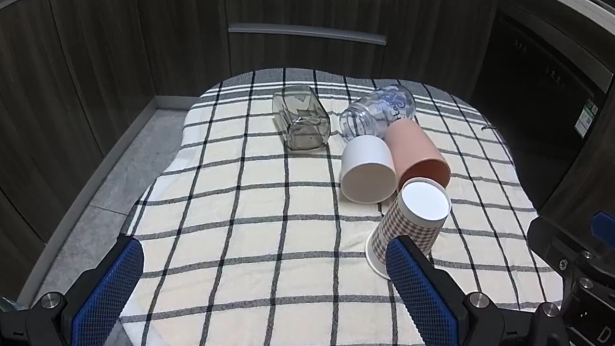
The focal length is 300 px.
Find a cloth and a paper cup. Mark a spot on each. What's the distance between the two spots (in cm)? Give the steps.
Cloth: at (258, 306), depth ≈ 25.5 cm
Paper cup: at (368, 176), depth ≈ 32.1 cm
Gap across the image ≈ 17.2 cm
Depth gap = 32.1 - 25.5 = 6.6 cm
Straight-line distance = √(gap across the image² + depth gap²) = √(17.2² + 6.6²) = 18.4 cm
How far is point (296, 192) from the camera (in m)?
0.366
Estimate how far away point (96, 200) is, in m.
0.965
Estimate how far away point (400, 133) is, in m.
0.366
